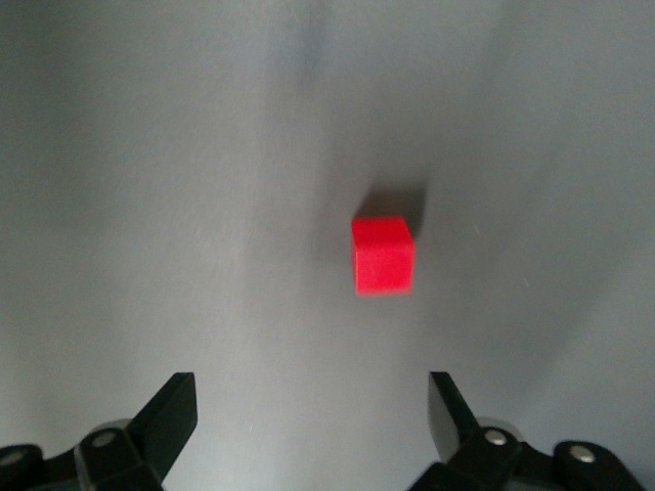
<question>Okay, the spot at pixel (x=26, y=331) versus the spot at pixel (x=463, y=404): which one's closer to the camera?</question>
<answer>spot at pixel (x=463, y=404)</answer>
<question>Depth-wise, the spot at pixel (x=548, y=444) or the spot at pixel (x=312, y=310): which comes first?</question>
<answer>spot at pixel (x=312, y=310)</answer>
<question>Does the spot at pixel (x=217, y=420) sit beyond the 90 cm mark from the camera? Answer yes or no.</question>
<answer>No</answer>
